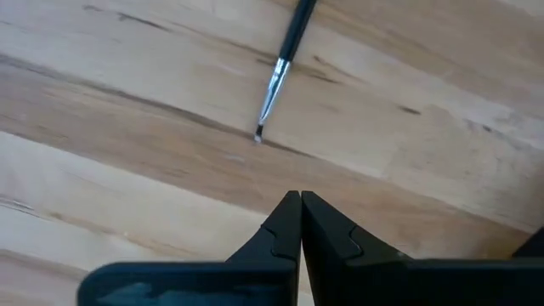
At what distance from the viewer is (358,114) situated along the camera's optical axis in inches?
5.02

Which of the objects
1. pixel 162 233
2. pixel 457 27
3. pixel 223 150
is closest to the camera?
pixel 457 27

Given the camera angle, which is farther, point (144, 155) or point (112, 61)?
point (144, 155)

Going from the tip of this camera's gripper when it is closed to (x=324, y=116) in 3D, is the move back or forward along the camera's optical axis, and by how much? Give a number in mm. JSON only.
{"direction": "forward", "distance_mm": 19}

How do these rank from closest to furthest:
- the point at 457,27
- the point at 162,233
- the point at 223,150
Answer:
the point at 457,27 → the point at 223,150 → the point at 162,233

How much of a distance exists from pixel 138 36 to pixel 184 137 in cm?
4.8

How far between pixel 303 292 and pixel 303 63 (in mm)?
151

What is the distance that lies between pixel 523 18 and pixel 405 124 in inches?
2.28

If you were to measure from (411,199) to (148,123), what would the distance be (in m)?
0.142

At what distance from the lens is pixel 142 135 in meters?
0.136

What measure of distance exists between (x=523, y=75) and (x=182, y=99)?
0.492ft

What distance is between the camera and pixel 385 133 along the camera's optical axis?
0.131 metres

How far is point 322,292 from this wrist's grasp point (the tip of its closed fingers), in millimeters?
41

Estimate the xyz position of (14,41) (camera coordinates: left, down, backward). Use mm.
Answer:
(114, -48, -118)

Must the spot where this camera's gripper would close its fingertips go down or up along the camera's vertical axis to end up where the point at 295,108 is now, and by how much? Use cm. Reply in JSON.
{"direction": "up", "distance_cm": 3.9}

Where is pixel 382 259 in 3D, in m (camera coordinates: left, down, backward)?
(-0.021, 0.022, -0.056)

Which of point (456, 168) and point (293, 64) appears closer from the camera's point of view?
point (293, 64)

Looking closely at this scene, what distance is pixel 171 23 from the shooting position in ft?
0.369

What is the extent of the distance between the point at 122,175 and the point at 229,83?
0.079 meters

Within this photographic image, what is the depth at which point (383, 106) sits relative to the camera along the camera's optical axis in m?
0.125

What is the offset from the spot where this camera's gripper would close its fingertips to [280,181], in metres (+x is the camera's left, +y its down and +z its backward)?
(0.009, -0.003, -0.037)

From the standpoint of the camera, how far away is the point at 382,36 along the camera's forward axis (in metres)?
0.112

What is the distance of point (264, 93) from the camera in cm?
12.5

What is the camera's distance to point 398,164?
13.9 cm

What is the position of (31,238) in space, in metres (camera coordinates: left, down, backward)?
(0.155, 0.054, -0.171)

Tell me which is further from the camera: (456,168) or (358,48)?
(456,168)

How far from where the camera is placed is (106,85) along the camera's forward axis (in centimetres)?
12.5
